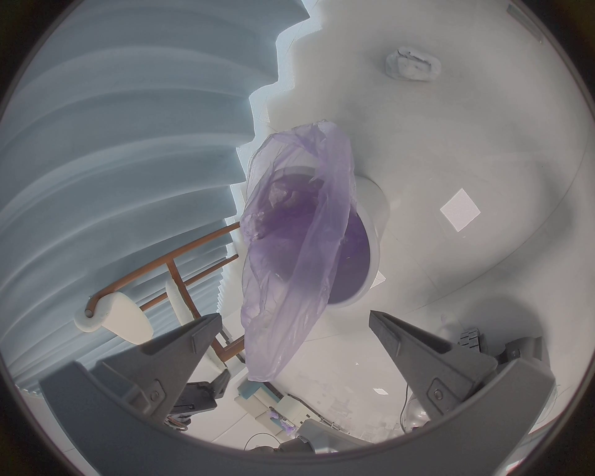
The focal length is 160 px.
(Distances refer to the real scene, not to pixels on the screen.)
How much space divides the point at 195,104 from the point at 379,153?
1.570 feet

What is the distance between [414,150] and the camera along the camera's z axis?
262 mm

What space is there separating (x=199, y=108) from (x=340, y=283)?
52.9 centimetres

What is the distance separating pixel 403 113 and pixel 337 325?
74.0cm

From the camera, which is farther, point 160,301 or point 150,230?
point 160,301

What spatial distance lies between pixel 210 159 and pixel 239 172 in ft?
0.398

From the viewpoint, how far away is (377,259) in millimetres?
182

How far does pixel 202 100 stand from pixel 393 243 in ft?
2.066

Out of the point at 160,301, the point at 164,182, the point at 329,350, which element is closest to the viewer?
the point at 164,182

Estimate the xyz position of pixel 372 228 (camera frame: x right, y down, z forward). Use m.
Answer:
(0.083, -0.010, 0.167)

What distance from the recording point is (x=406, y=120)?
0.801 feet

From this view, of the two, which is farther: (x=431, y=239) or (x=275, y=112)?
(x=275, y=112)

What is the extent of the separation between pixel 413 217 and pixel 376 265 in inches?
8.98

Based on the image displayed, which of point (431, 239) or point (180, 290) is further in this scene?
point (180, 290)

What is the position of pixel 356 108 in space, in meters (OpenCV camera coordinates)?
(0.138, -0.299, 0.295)

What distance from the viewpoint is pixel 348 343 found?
628 mm

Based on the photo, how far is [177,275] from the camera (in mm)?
484

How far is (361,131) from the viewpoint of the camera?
0.314m

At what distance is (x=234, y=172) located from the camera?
0.554 metres

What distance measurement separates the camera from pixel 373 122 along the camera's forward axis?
0.947ft

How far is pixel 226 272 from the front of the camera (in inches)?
47.25

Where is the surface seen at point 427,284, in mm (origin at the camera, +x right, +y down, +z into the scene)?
(340, 122, 339)

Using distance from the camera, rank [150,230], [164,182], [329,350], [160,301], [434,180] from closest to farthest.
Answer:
1. [434,180]
2. [164,182]
3. [150,230]
4. [160,301]
5. [329,350]
